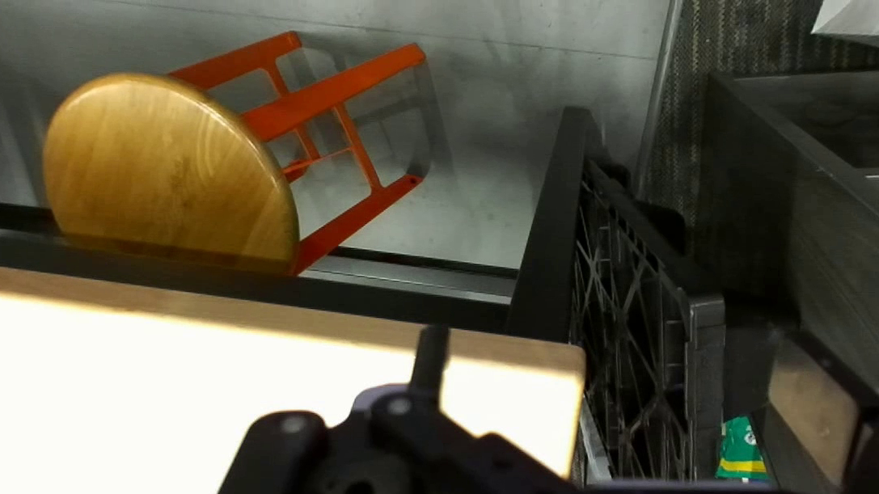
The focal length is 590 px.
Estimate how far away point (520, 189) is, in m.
1.382
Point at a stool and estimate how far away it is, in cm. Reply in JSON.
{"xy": [162, 172], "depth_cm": 72.9}
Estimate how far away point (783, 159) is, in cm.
69.6
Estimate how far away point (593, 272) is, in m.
1.171
